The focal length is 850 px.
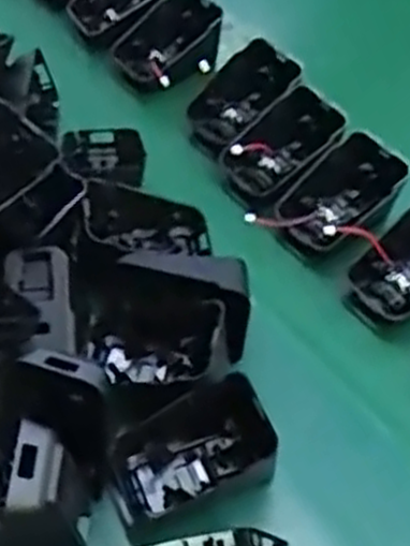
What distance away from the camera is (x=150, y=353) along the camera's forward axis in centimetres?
40.6

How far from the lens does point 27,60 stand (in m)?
0.483

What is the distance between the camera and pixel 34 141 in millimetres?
412

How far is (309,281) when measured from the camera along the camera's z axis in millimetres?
454

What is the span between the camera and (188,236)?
0.450 metres

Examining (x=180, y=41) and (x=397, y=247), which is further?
(x=180, y=41)

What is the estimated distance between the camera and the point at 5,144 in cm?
39.8

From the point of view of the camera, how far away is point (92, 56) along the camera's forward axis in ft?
1.850

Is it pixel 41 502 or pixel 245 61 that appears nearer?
pixel 41 502

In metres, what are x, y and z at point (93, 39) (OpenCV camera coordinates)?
(-0.073, -0.152, 0.565)

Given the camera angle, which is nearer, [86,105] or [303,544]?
[303,544]

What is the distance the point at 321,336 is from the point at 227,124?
0.158 meters

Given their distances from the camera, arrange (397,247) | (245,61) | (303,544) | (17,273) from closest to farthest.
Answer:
(303,544) < (17,273) < (397,247) < (245,61)

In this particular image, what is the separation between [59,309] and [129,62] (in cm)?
21.8

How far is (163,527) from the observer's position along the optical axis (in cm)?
34.1

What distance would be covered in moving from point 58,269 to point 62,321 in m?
0.024

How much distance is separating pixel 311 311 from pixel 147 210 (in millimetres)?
100

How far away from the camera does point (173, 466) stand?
1.219 feet

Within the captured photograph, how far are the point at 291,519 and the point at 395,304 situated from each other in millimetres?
135

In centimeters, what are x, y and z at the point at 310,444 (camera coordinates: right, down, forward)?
(4.8, 7.9, 38.2)

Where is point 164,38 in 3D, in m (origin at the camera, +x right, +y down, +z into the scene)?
(-0.026, -0.149, 0.552)

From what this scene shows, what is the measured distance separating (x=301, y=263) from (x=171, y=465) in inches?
5.65

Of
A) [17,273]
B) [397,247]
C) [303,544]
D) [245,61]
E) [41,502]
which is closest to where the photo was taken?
[41,502]
